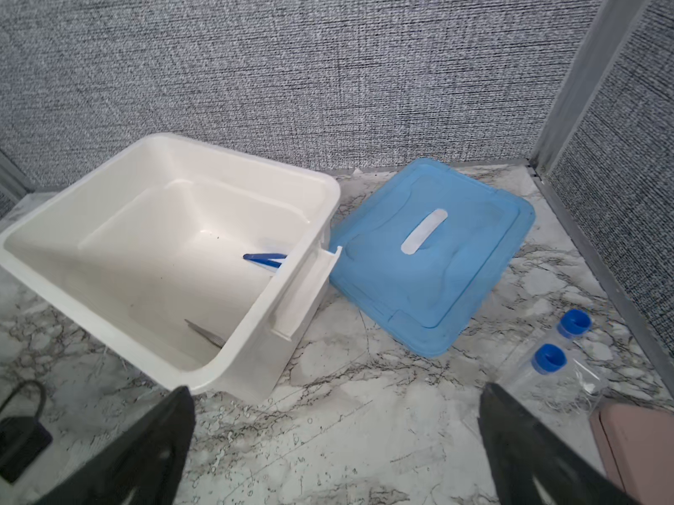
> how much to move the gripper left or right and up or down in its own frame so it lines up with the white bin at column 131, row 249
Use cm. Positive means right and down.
(-29.4, 11.2)
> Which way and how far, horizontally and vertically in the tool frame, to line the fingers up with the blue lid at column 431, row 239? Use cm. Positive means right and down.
(16.7, 11.3)
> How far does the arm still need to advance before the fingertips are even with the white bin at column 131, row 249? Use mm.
315
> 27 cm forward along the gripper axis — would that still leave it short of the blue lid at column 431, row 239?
yes
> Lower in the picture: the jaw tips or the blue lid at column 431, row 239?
the jaw tips
